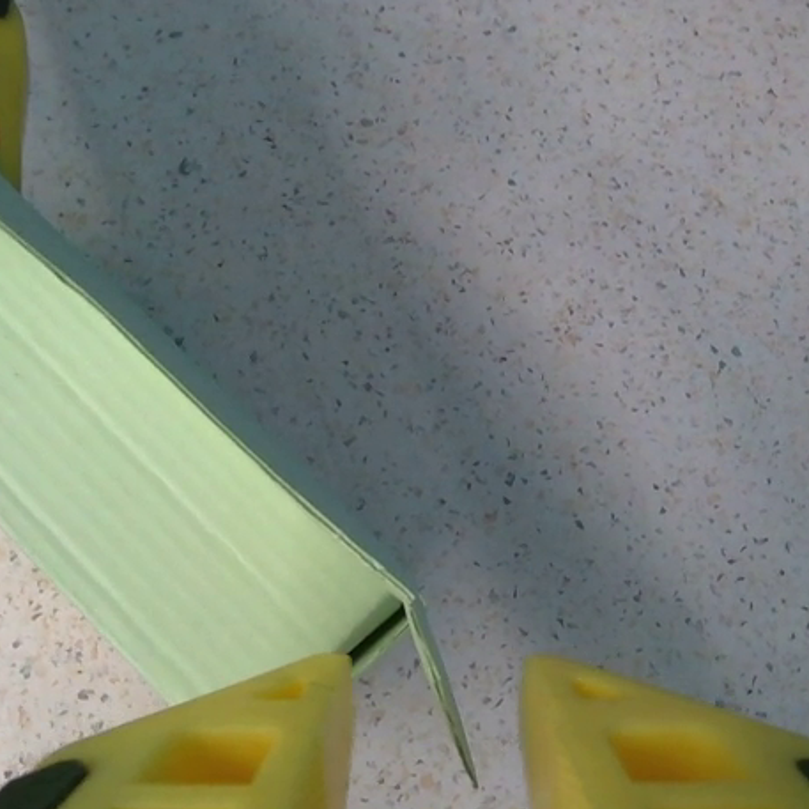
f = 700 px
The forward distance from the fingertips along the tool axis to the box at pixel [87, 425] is thirty-five millimetres.
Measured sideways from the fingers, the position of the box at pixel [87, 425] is fifty-eight millimetres left.
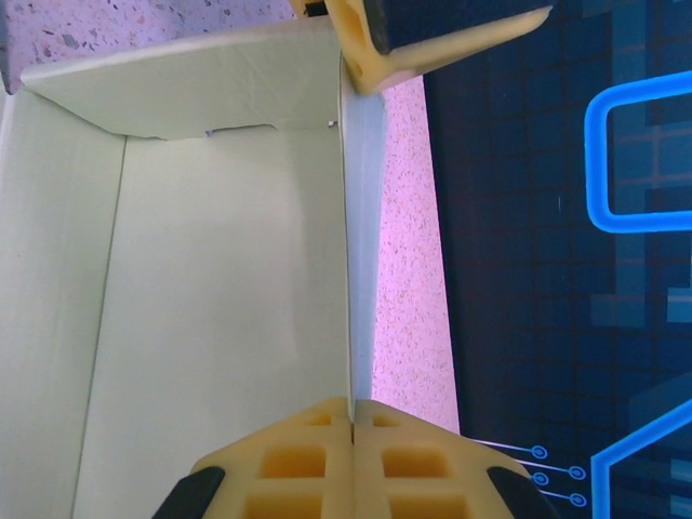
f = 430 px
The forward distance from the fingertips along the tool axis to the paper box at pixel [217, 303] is fifty-four millimetres.
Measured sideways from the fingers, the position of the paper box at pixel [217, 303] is forty-six millimetres left.
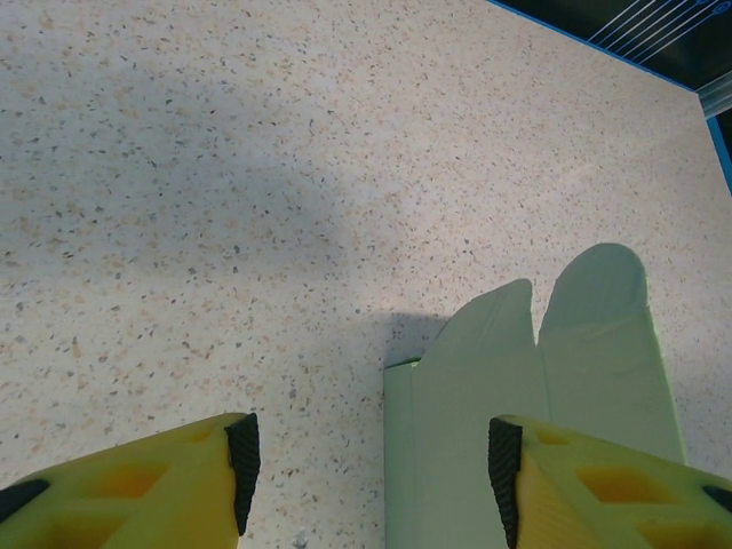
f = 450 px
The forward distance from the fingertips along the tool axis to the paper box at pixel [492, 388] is fifty-four millimetres.
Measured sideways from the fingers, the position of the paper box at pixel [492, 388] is forty-two millimetres right.
